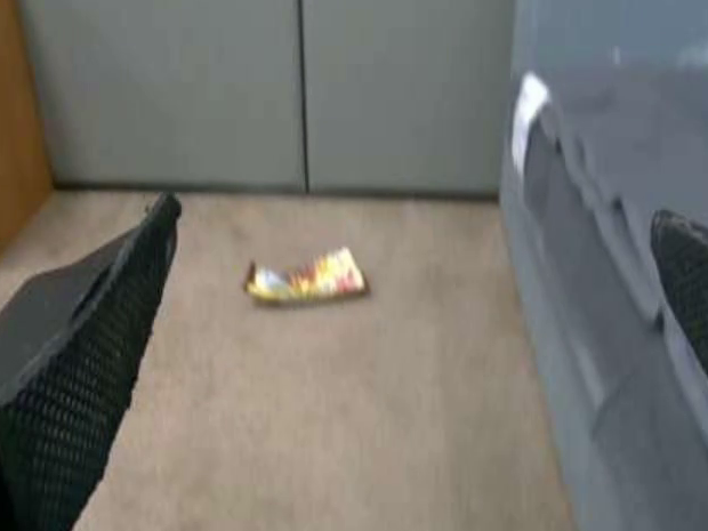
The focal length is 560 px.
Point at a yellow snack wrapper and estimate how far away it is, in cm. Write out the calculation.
Location: (334, 275)
Edge pixels: (244, 287), (361, 270)
Size in pixels = sqrt((361 - 244)^2 + (287 - 270)^2) = 118 px
Actual size ≈ 19.0 cm
Distance = focal length * actual size / size in pixels = 560 * 19.0 / 118 = 90.2 cm
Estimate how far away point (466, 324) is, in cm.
86.3
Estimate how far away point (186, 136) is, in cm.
115.2
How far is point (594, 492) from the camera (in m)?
0.517
